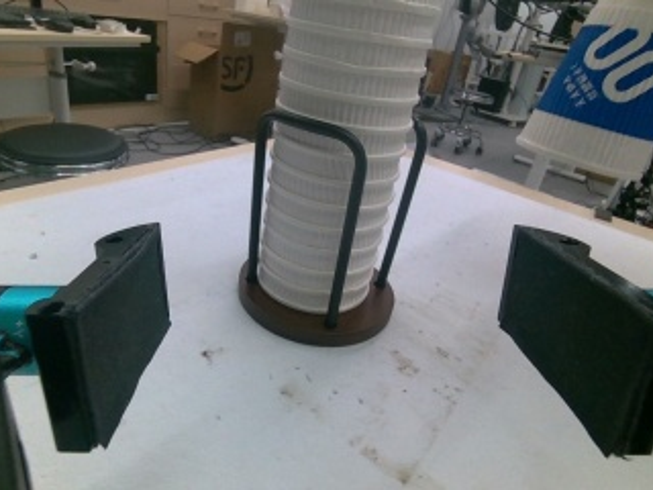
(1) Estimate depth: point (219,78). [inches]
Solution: About 97.6 inches from the camera.
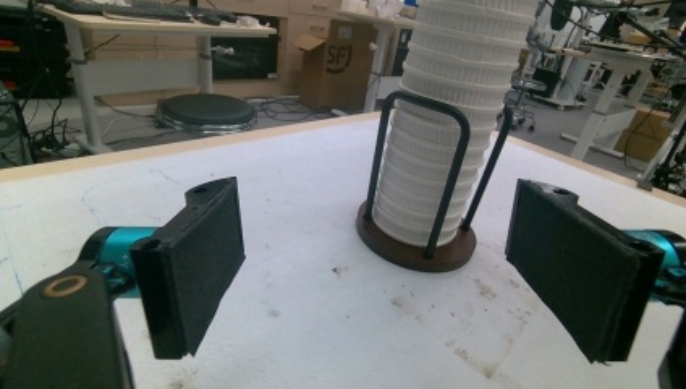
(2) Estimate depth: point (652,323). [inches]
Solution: About 10.4 inches from the camera.
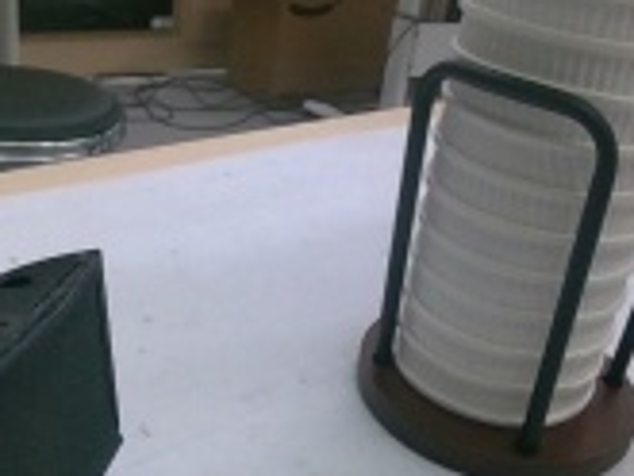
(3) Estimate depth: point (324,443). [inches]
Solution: About 11.0 inches from the camera.
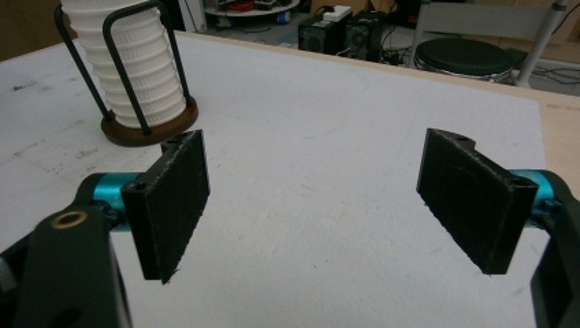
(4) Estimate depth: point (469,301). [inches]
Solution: About 7.1 inches from the camera.
